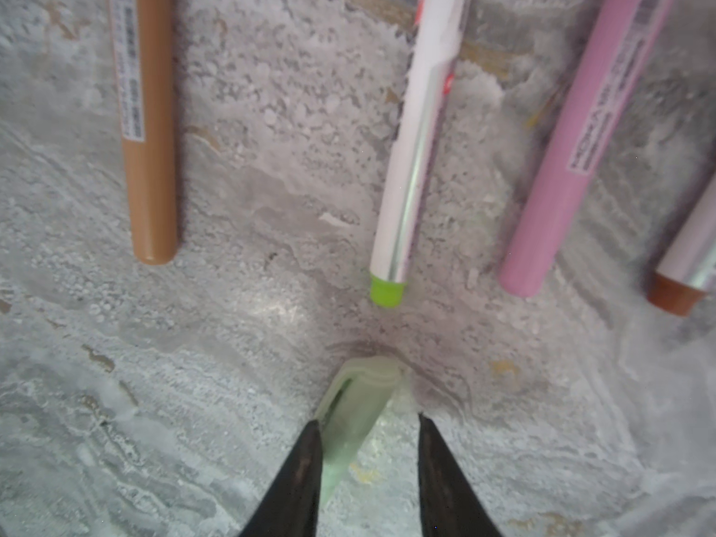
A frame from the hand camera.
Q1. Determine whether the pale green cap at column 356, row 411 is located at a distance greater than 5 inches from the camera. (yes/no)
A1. no

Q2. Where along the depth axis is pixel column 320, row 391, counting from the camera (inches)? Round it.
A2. approx. 4 inches

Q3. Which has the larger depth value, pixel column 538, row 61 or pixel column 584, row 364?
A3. pixel column 584, row 364

